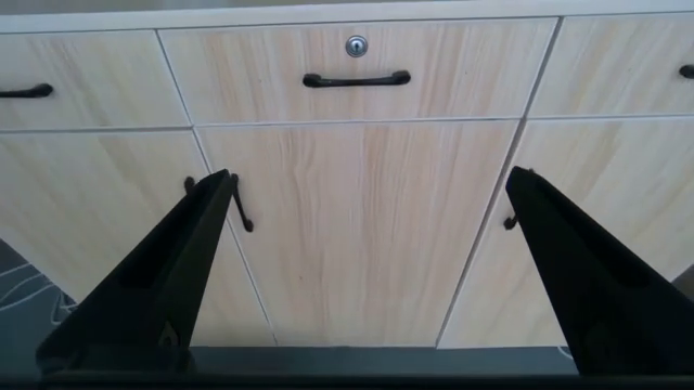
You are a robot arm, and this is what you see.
What's the 3D distance the surface at (433, 93) to the surface at (192, 57)? Roughly is fine. Reply in plain English. -> It comes to 0.25 meters.
Say which is more distant from the camera: the surface at (192, 57) or the surface at (339, 119). Reply in plain English. -> Probably the surface at (339, 119).
What's the straight distance from the surface at (445, 76) over to the surface at (259, 46)? Roughly is fine. Reply in plain English. -> About 0.19 meters, straight-line.
When you look at this photo, can you tell me which of the two, the surface at (433, 93) or the surface at (390, 25), is positioned farther away from the camera that took it? Reply in plain English. -> the surface at (433, 93)
Kindly provide the distance between the surface at (339, 119) and the surface at (390, 25). Roughly is fine. Reply in plain English. -> Close to 0.11 meters.
